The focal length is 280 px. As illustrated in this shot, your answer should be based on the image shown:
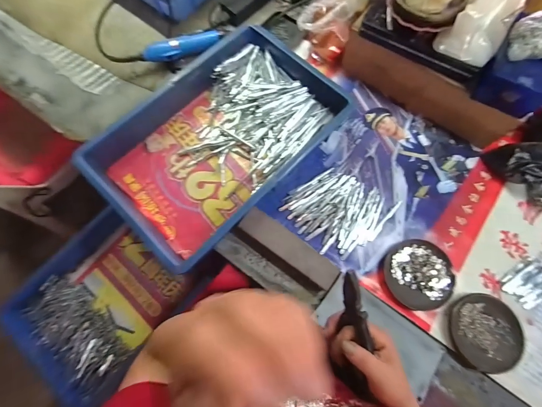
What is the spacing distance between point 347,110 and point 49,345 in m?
0.767

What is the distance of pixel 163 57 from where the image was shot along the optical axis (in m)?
0.605

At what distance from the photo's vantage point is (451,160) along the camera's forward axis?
0.562 metres

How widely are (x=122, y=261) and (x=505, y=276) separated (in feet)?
2.565

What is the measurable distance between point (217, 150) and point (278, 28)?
354 mm

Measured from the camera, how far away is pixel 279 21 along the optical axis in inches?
26.14

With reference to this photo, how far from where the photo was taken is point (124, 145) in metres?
0.526

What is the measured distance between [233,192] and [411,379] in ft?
1.396

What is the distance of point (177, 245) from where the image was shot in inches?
19.61

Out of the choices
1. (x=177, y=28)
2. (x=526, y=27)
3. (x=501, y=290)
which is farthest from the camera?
(x=177, y=28)

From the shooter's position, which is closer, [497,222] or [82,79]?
[497,222]

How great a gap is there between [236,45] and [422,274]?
1.832 feet

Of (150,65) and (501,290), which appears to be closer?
(501,290)

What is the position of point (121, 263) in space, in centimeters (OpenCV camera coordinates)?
(-35.6, 14.3, 66.9)

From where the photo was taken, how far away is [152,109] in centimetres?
52.4

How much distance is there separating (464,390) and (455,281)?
0.164m

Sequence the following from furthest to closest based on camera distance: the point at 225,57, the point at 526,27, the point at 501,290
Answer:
the point at 225,57 → the point at 501,290 → the point at 526,27

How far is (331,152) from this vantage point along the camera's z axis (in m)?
0.566

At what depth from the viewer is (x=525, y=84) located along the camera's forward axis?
0.422 meters

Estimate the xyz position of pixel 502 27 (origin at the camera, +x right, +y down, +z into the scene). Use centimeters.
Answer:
(37.5, -28.6, 45.5)

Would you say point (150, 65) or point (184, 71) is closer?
point (184, 71)

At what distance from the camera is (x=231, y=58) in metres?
0.582

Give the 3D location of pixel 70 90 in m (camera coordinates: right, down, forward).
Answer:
(-0.438, -0.247, 0.611)
